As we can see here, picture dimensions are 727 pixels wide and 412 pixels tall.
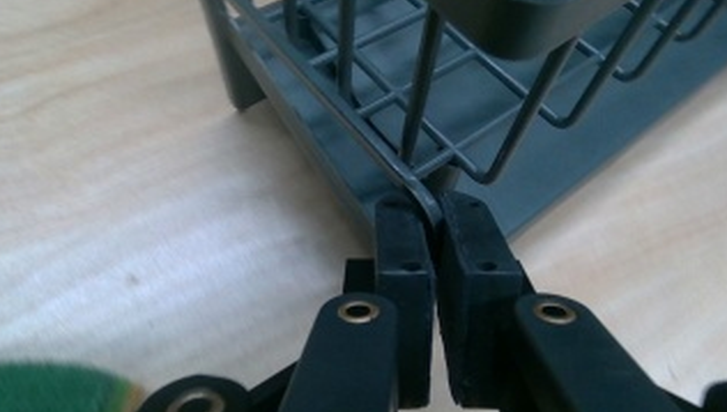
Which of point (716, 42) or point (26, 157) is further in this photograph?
point (716, 42)

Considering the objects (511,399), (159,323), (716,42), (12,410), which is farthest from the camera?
(716,42)

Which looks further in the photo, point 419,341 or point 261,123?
point 261,123

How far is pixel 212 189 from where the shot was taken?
0.158m

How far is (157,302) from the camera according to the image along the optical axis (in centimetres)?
14.1

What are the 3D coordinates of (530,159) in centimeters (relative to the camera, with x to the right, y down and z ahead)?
(5.0, -1.4, 14.8)

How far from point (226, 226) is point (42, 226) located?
52 millimetres

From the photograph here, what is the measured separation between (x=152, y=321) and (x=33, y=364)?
3.4cm

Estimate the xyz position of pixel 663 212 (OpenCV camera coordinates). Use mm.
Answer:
(107, 2, 173)

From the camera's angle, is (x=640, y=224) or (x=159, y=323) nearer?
(x=159, y=323)

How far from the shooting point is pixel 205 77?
17.7cm

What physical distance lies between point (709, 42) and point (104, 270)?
224 millimetres

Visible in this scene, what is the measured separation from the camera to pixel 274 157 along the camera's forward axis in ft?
0.543

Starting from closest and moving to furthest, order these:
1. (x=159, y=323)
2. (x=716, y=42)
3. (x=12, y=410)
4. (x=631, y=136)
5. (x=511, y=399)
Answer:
(x=511, y=399) < (x=12, y=410) < (x=159, y=323) < (x=631, y=136) < (x=716, y=42)

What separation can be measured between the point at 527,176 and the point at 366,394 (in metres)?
0.106

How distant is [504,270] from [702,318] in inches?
4.85

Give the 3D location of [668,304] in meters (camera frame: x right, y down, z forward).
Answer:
(0.099, 0.032, 0.158)

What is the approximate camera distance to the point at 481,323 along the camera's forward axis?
0.250 ft

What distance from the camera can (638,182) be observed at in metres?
0.178

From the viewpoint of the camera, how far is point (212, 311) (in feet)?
0.465

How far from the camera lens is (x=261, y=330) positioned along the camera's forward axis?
0.141 metres

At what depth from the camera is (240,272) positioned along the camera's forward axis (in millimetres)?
147

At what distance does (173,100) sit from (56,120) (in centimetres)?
3.6
